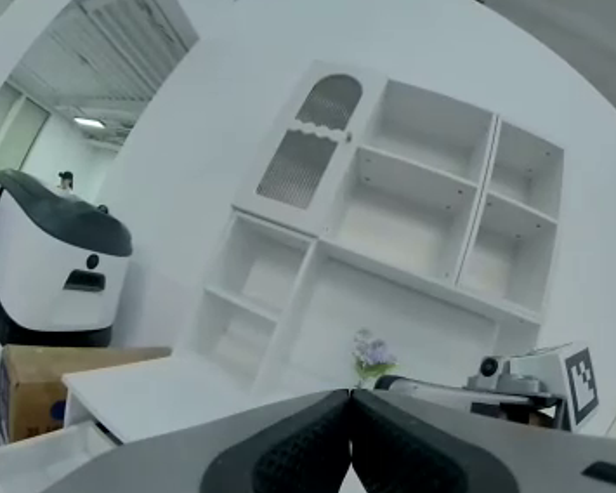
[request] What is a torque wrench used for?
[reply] It tightens bolts or nuts to a specific torque.
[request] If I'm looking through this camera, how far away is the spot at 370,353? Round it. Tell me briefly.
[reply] It's about 0.71m away.
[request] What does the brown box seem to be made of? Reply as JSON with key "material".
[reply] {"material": "cardboard"}
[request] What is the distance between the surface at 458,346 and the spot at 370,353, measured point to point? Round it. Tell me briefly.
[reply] Straight line: 0.37m.
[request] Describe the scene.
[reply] A white shelving unit with open compartments and an arched door stands against a white wall, tilted in the view. Purple flowers sit in front of it, with a device bearing a black-and-white marker to the right. On the left are a brown box and a large white and black machine, and dark gripper fingers show at the bottom.
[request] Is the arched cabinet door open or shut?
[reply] Shut
